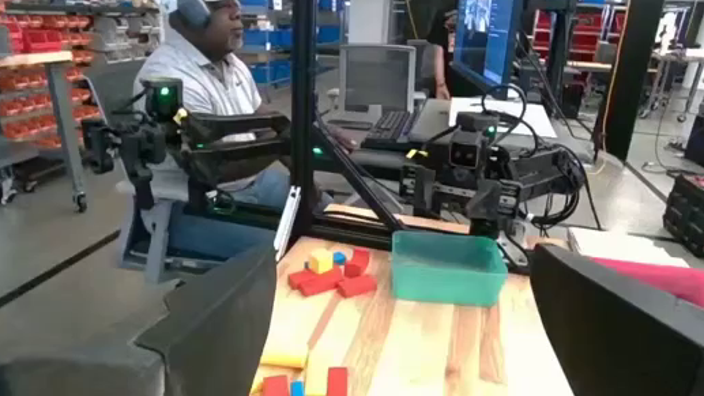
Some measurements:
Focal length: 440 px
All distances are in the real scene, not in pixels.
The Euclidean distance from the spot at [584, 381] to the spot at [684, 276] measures 0.84 metres.
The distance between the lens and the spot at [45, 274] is 2.13 metres.
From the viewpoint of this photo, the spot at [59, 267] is 2.19 metres away.
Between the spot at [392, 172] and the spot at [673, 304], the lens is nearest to the spot at [673, 304].
